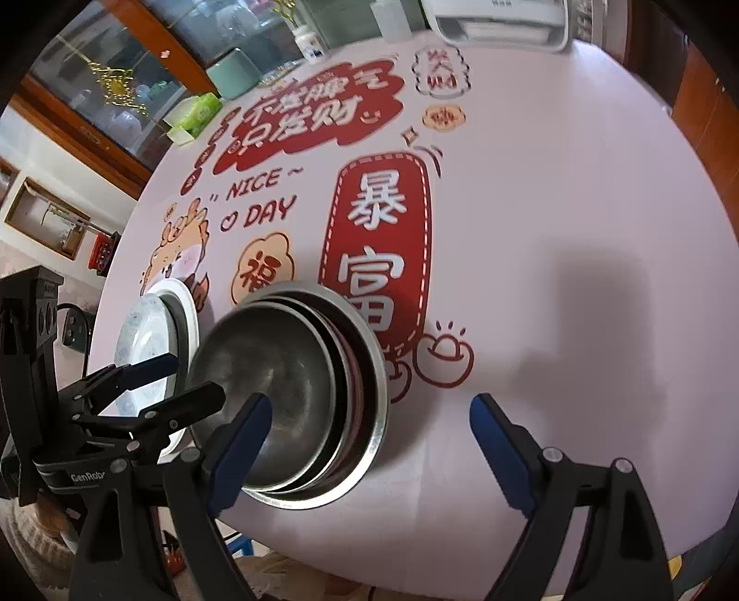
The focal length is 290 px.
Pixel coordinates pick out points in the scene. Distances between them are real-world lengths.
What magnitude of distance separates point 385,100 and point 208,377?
381 millimetres

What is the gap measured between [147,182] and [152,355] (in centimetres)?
126.4

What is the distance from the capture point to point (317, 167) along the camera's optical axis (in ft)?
0.947

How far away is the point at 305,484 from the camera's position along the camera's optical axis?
12.8cm

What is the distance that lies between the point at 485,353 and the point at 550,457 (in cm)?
12.0

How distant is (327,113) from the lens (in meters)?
0.323

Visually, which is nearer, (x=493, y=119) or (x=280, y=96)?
(x=493, y=119)

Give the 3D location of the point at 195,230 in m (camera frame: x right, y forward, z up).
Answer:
(-0.255, 0.338, 0.126)

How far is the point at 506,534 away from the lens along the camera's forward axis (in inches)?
5.55

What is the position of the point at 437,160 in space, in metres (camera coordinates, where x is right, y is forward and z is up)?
(0.065, 0.241, 0.155)

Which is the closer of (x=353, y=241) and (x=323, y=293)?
(x=323, y=293)

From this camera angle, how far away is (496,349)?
182 mm

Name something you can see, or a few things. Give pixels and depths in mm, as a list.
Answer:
- steel bowls (295, 397): 144 mm

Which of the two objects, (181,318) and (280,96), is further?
(280,96)

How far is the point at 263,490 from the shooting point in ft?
0.410

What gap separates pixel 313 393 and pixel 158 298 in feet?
0.840

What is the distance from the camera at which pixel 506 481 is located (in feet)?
0.251

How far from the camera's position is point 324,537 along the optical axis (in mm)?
178
